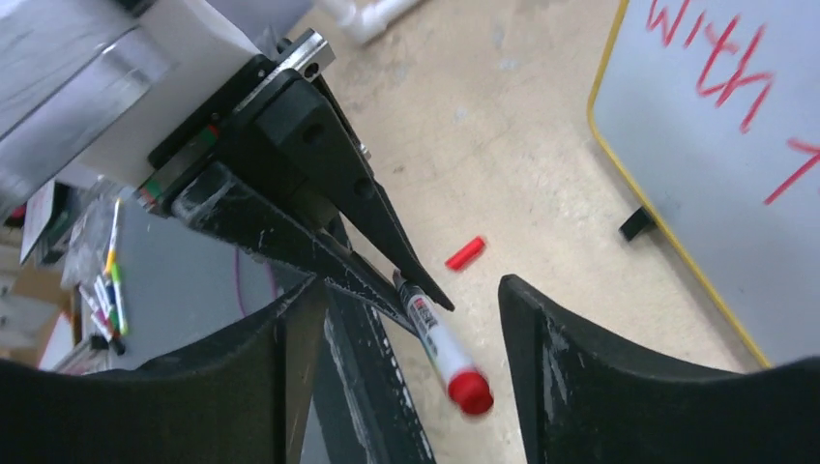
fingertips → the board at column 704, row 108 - 20.3 centimetres.
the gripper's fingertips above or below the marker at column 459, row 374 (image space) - Above.
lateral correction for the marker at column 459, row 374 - Right.
